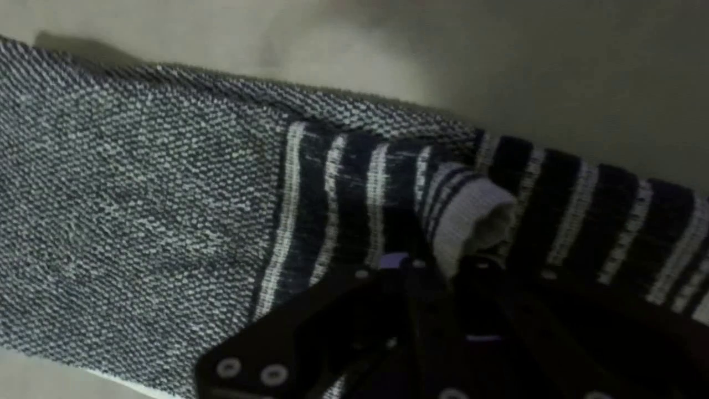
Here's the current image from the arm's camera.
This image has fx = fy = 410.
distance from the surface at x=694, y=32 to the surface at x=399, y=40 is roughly 12 cm
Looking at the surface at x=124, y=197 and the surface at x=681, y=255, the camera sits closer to the surface at x=681, y=255.
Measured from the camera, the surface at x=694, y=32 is 17 cm away.
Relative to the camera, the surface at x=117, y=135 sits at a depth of 19 cm.
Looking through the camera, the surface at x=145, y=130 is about 18 cm away.
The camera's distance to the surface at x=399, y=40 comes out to 20 cm.
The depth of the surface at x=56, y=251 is 19 cm.
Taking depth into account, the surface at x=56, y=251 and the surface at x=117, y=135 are 6 cm apart.
